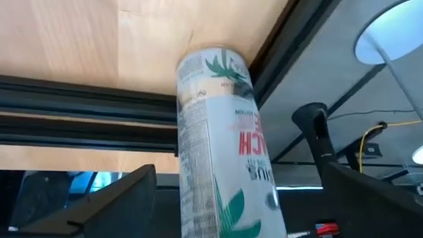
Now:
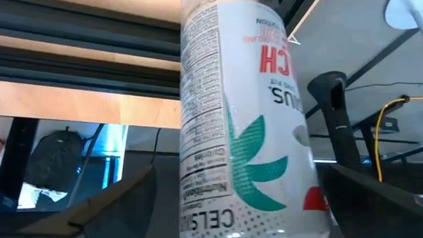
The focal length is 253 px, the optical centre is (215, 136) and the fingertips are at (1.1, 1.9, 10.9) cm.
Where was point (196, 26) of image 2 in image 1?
[190, 115]
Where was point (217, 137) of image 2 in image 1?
[209, 207]
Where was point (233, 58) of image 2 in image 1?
[219, 144]
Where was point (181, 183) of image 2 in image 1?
out of view
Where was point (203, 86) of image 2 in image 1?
[198, 165]
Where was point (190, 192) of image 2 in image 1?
out of view
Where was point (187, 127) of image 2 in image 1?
[186, 197]
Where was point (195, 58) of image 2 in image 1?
[191, 142]
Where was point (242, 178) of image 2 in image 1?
out of view
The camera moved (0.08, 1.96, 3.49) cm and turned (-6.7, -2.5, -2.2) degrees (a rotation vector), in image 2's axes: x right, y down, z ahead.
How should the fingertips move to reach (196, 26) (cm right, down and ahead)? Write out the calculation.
Same point in image 1: (190, 115)
Lens distortion: small
Corrected for the turn = (190, 115) rotated by (6.7, 2.5, 2.2) degrees = (202, 84)
Disparity in y = 84 - 26 = 58 px
Pixels from centre = 84 - 136 = -52 px
Depth = (focal length × move down - pixels from centre × move ahead) / disparity = (253 × 1.96 - (-52) × 3.49) / 58 = (495.88 - (-181.48)) / 58 = 677.36 / 58 = 11.7 cm
Right of the camera = (x - centre x) × depth / focal length = (196 - 215) × 11.7 / 253 = -0.9 cm
Down from the camera = (y - centre y) × depth / focal length = (26 - 136) × 11.7 / 253 = -5.1 cm
From the fingertips = (right, down, depth) - fingertips = (-0.9, -5.1, 11.7) - (1.1, 1.9, 10.9) = (-2.0, -7.0, 0.8) cm
Would the fingertips close on that exact spot? no
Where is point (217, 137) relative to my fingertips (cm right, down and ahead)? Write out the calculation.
Same point in image 1: (209, 207)
Lens distortion: small
Corrected for the turn = (209, 207) rotated by (6.7, 2.5, 2.2) degrees = (218, 176)
Disparity in y = 176 - 137 = 39 px
Pixels from centre = 176 - 136 = 40 px
Depth = (focal length × move down - pixels from centre × move ahead) / disparity = (253 × 1.96 - 40 × 3.49) / 39 = (495.88 - 139.6) / 39 = 356.28 / 39 = 9.1 cm
Right of the camera = (x - centre x) × depth / focal length = (217 - 215) × 9.1 / 253 = 0.1 cm
Down from the camera = (y - centre y) × depth / focal length = (137 - 136) × 9.1 / 253 = 0.0 cm
From the fingertips = (right, down, depth) - fingertips = (0.1, 0.0, 9.1) - (1.1, 1.9, 10.9) = (-1.0, -1.9, -1.8) cm
Would the fingertips close on that exact spot? no
